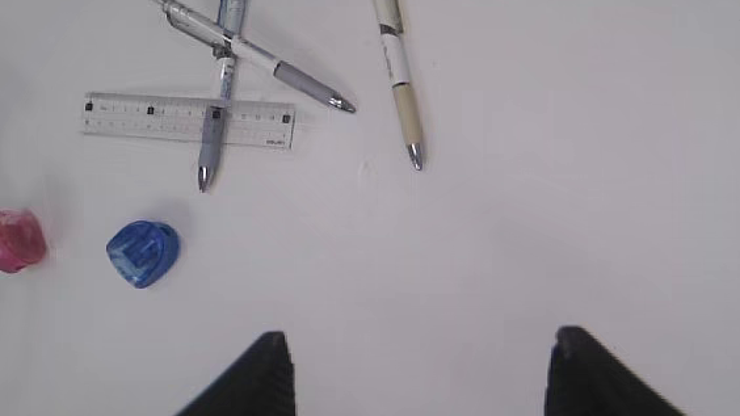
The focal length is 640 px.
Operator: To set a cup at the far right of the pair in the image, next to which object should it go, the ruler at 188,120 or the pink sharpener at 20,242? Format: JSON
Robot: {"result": "the ruler"}
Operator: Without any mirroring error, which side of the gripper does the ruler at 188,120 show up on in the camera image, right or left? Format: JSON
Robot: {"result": "left"}
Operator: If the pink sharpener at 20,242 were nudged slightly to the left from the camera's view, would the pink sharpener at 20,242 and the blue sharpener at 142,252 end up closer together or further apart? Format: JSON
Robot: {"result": "further apart"}
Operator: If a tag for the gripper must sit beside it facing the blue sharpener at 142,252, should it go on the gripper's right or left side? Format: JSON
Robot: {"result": "left"}
